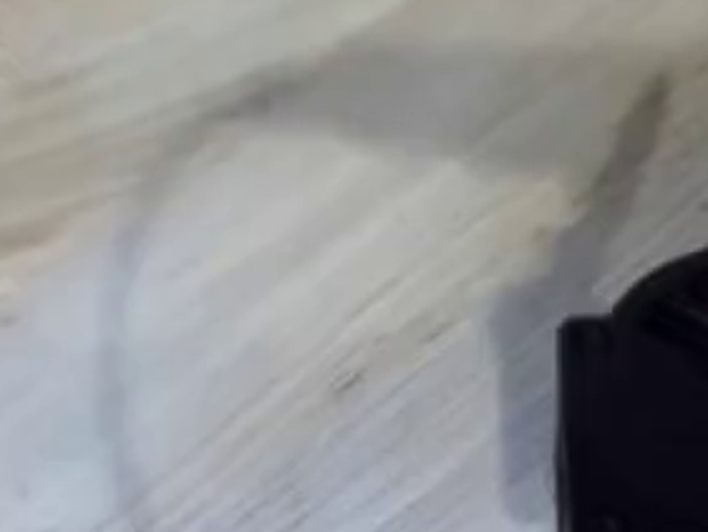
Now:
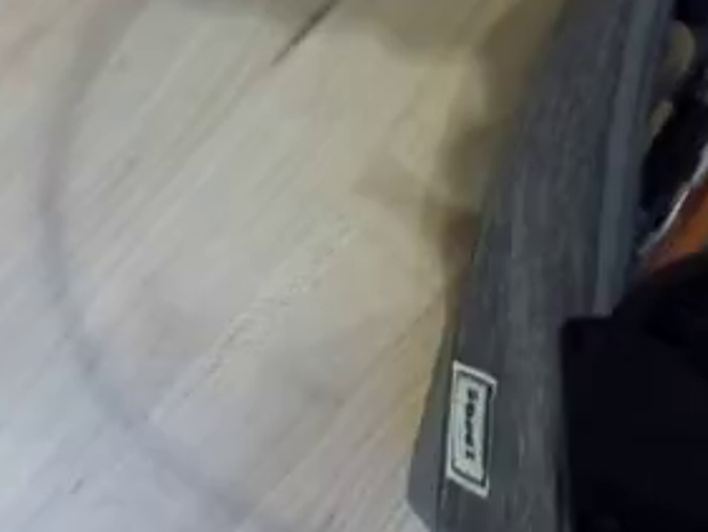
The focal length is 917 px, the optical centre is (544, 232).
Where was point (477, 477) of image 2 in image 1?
out of view
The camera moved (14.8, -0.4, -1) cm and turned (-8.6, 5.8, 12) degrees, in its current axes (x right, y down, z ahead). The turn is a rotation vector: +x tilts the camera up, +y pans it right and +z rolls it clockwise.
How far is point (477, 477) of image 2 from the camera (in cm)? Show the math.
In image 1: out of view, so can't triangulate
Depth ≈ 27.3 cm
